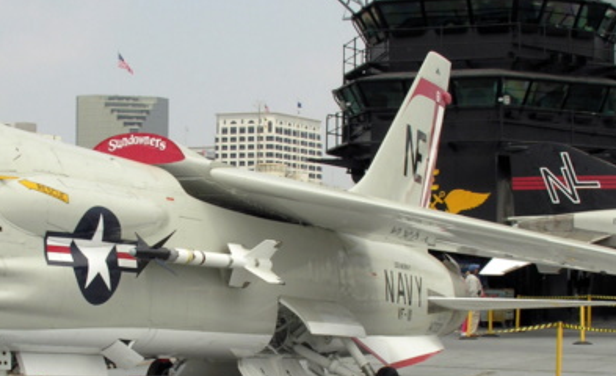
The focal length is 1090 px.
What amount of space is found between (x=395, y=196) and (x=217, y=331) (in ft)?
16.1

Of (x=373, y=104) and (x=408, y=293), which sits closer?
(x=408, y=293)

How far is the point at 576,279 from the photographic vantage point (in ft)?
130

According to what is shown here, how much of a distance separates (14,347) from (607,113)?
101 feet

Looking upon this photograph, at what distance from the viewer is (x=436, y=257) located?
16.7 metres

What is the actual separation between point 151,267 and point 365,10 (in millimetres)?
26901

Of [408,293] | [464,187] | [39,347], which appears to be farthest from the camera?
[464,187]

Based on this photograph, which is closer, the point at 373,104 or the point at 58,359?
the point at 58,359

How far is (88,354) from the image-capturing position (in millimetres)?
10024

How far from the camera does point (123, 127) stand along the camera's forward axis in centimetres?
1724

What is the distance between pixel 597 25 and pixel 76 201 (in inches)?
1205

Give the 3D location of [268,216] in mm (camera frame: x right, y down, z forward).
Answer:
(-447, 329, 12364)

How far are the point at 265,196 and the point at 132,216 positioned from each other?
1773 millimetres

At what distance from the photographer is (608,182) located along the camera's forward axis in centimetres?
3066

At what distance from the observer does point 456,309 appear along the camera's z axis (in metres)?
15.2

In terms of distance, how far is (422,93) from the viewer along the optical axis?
51.9 ft

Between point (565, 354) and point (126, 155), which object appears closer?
point (126, 155)

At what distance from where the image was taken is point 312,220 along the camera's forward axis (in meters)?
12.5

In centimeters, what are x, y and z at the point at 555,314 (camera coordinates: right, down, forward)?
(859, 440, 3916)

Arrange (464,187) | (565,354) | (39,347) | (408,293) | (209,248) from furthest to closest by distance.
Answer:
1. (464,187)
2. (565,354)
3. (408,293)
4. (209,248)
5. (39,347)

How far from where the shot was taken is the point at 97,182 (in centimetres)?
1006

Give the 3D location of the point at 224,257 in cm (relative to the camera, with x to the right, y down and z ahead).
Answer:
(-83, 70, 1084)

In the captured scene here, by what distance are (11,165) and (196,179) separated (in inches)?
104
